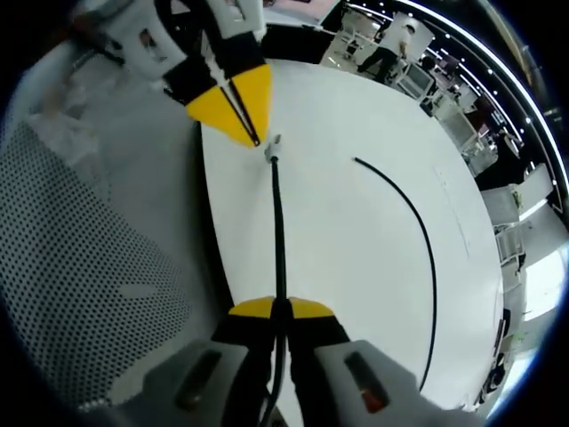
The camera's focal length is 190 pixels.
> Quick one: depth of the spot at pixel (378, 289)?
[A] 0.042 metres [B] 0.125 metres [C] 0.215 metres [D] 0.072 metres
C
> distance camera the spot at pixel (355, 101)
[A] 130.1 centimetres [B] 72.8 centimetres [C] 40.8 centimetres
C
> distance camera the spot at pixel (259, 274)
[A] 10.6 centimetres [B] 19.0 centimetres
B
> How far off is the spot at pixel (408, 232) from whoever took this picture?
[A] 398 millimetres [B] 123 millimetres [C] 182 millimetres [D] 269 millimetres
D
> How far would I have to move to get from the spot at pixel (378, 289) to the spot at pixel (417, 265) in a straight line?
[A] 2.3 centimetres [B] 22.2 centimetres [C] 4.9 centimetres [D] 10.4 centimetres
D
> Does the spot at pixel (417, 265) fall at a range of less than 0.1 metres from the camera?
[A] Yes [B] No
B
